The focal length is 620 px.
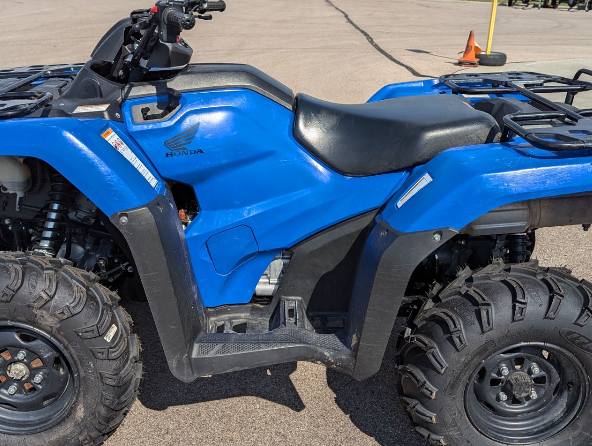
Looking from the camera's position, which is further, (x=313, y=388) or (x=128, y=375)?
(x=313, y=388)

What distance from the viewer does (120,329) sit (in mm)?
2573

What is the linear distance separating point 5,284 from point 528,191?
2.07 metres

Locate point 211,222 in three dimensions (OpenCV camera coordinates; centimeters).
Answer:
(-37, 0, 271)

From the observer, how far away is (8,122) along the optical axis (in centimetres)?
243

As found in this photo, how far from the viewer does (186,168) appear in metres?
2.58

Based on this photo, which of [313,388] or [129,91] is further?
[313,388]

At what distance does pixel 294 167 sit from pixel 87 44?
431 inches

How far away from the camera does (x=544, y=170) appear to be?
241 cm

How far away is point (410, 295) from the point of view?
10.3 ft

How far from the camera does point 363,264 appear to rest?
2.59 metres

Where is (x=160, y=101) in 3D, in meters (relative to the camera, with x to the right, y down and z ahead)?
(-0.56, -0.50, 2.52)

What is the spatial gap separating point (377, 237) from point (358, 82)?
7.74 metres

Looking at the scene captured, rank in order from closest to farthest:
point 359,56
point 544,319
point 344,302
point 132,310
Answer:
point 544,319 → point 344,302 → point 132,310 → point 359,56

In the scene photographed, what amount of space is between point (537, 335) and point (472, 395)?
0.38m

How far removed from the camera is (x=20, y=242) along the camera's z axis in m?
3.10

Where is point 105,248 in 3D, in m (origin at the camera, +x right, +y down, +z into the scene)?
(-0.92, 0.12, 2.97)

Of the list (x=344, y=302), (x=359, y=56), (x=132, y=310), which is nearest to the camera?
(x=344, y=302)

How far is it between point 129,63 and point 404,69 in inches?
366

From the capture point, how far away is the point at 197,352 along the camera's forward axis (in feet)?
8.63

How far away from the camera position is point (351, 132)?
8.66 ft

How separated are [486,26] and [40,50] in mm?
13659
